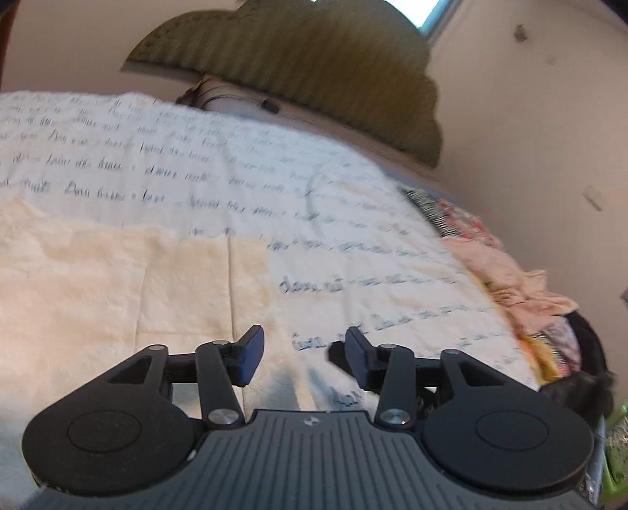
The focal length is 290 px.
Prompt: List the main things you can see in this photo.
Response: Bed, headboard, cream cloth, pile of clothes, window, wall, gripper

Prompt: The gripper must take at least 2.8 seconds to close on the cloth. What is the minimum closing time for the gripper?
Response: 2.8 seconds

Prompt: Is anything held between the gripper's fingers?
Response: No, nothing

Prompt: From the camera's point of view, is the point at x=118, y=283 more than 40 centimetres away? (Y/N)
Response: N

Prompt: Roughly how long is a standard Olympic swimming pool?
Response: A standard Olympic swimming pool is 50 metres long.

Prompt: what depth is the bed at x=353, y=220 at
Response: Its depth is about 48.8 centimetres.

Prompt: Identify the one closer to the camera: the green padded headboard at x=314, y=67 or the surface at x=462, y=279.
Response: The nearer one is the surface at x=462, y=279.

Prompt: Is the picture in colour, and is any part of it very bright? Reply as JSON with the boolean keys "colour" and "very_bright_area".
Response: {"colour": true, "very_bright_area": true}

